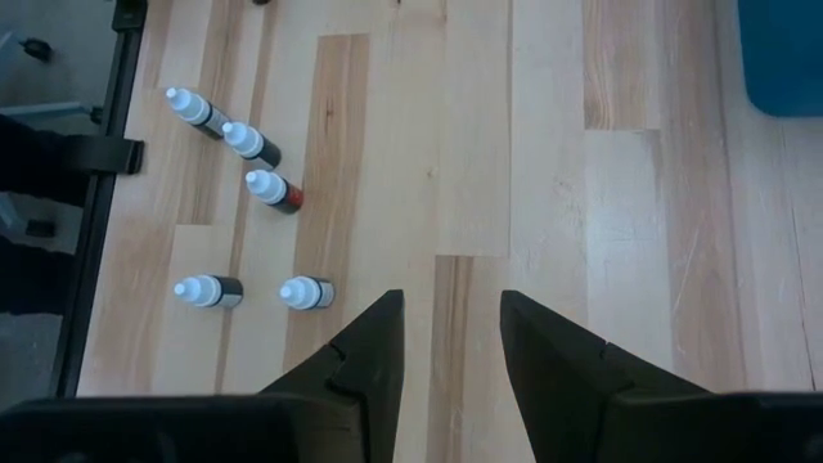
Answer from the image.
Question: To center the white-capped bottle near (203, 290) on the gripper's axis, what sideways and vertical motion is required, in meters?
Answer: Go 0.127 m to the left and 0.055 m down.

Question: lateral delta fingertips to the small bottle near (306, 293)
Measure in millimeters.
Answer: Close to 67 mm to the left.

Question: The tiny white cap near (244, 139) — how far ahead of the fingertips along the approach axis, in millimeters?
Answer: Estimated 148 mm.

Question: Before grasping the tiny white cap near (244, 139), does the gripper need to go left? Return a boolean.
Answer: True

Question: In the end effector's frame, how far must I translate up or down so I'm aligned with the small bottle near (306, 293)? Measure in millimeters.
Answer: In the tool frame, the vertical correction needed to align with the small bottle near (306, 293) is 52 mm down.

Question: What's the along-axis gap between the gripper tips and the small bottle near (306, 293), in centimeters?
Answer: Still 9.9 cm.

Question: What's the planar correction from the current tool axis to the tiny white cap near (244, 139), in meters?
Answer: The in-plane displacement from the gripper axis to the tiny white cap near (244, 139) amounts to 0.108 m to the left and 0.022 m up.

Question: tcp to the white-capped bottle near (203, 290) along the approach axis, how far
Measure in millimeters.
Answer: Close to 109 mm.

